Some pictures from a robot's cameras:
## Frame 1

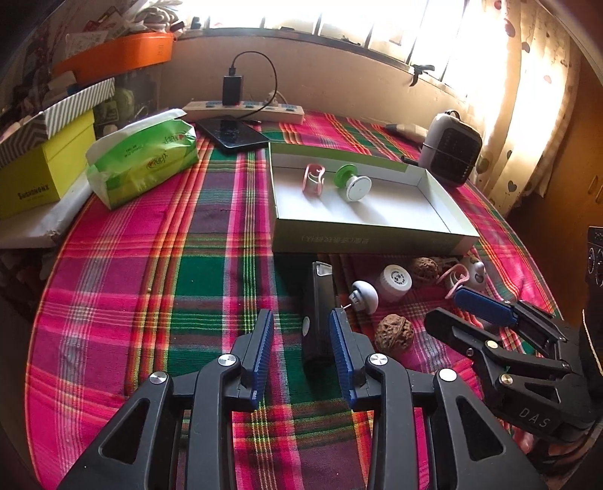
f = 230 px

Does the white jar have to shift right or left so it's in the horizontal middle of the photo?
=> left
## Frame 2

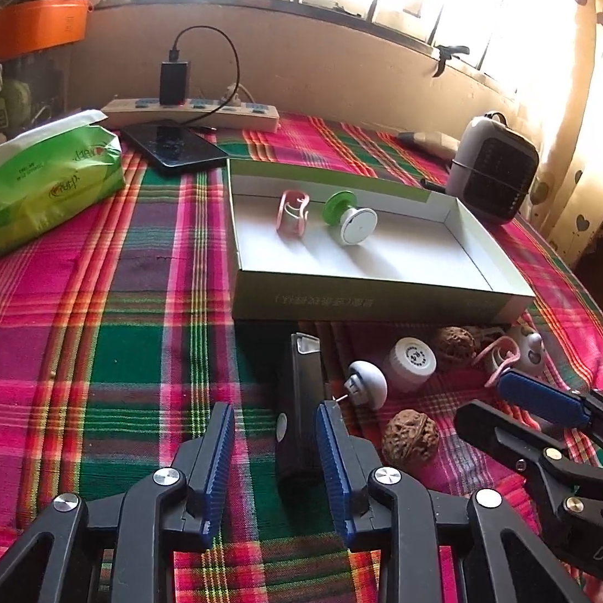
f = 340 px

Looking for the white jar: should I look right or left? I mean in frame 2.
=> right
